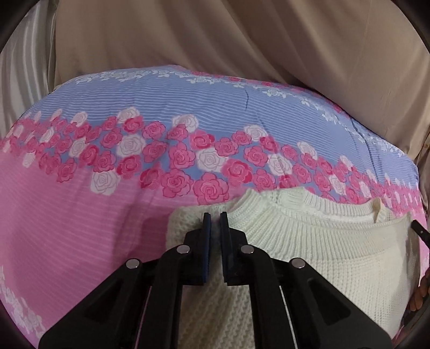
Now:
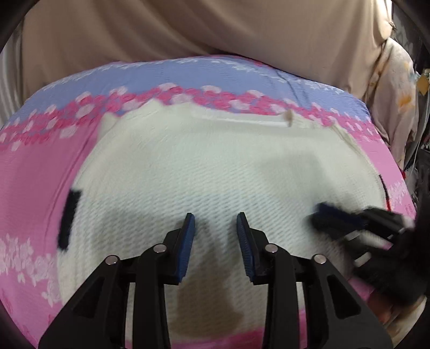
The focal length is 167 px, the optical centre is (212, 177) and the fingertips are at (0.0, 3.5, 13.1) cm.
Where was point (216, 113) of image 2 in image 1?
[322, 205]
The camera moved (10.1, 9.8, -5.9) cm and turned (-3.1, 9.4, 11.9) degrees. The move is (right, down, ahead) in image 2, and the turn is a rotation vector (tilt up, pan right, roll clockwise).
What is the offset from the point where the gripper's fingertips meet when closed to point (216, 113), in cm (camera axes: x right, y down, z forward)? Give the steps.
In image 1: (322, 205)
Lens distortion: too large to triangulate
Estimated depth ≈ 24.5 cm
Right of the camera ≈ 0.6 cm
Down from the camera ≈ -9.8 cm
From the fingertips = (right, down, depth) - fingertips = (0.6, -9.8, 24.5) - (0.0, 3.5, 13.1) = (0.6, -13.3, 11.4) cm
Would the fingertips close on that exact spot? no
